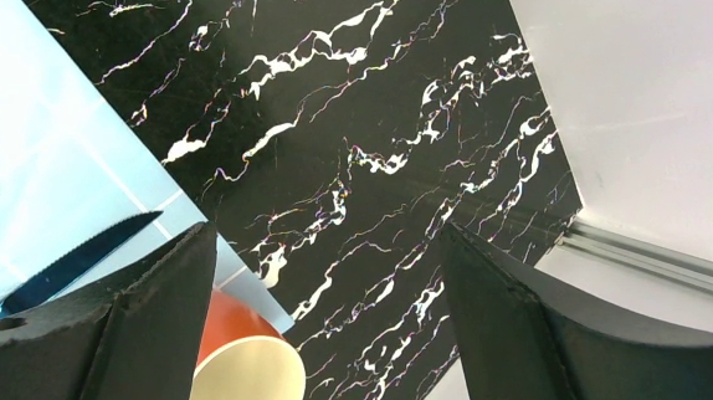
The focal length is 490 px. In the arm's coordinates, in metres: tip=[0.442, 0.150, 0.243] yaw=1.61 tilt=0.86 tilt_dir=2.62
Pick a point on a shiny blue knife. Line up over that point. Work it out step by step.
Shiny blue knife: pixel (68, 268)
Spot straight below the gripper: (157, 151)
Offset right in the image ~ -0.062 m
Offset up in the image ~ -0.074 m
Image right, in the arm's axes = (cos(yaw), sin(yaw)) = (cos(1.61), sin(1.61)) = (-0.039, 0.999)
Image up, in the arm's axes = (-sin(yaw), cos(yaw)) = (-0.999, -0.039)
Move = offset right * image right + offset up * image up = -0.062 * (-0.039, 0.999) + (-0.074) * (-0.999, -0.039) = (0.076, -0.059) m
New position = tip + move = (0.442, 0.150) + (0.076, -0.059) = (0.518, 0.091) m
Length of the move = sqrt(0.076**2 + (-0.059)**2) = 0.096 m
Already lined up (within 0.02 m)? 0.096 >= 0.02, so no
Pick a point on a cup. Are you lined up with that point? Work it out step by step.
Cup: pixel (247, 386)
Spot straight below the gripper: (157, 151)
Offset right in the image ~ 0.037 m
Offset up in the image ~ -0.161 m
Image right, in the arm's axes = (cos(yaw), sin(yaw)) = (cos(1.61), sin(1.61)) = (-0.039, 0.999)
Image up, in the arm's axes = (-sin(yaw), cos(yaw)) = (-0.999, -0.039)
Move = offset right * image right + offset up * image up = 0.037 * (-0.039, 0.999) + (-0.161) * (-0.999, -0.039) = (0.159, 0.043) m
New position = tip + move = (0.442, 0.150) + (0.159, 0.043) = (0.601, 0.193) m
Length of the move = sqrt(0.159**2 + 0.043**2) = 0.165 m
Lined up (within 0.02 m)? 0.165 >= 0.02, so no
